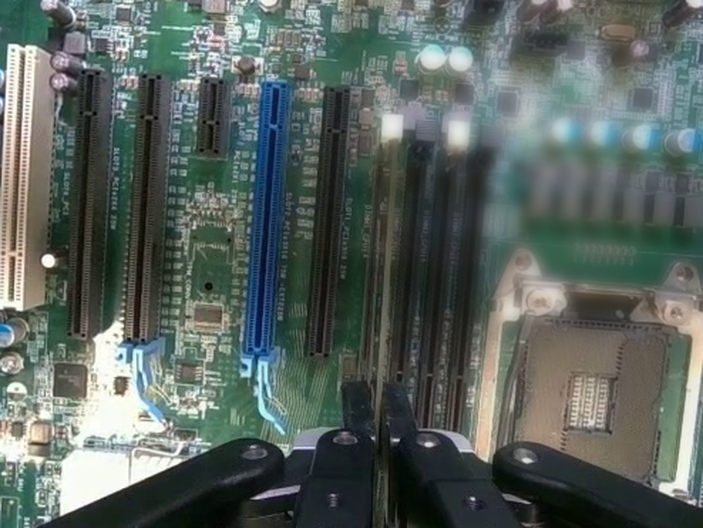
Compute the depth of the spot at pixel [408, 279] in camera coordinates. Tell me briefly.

Maybe 19.0 cm.

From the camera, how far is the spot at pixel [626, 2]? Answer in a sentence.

It's 18.8 cm away.

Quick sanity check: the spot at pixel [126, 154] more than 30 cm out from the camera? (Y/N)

N

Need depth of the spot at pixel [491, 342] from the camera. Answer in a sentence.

I'd estimate 19.5 cm.

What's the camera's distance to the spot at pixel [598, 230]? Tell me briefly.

Roughly 19.5 cm from the viewpoint.

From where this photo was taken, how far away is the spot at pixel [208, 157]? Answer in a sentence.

I'd say 18.8 cm.

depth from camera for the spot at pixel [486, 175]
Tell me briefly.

Roughly 18.3 cm from the viewpoint.

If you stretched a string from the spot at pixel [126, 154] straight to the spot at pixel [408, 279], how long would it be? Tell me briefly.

About 10.5 cm.

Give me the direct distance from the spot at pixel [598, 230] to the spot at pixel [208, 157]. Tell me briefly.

13.6 cm or so.

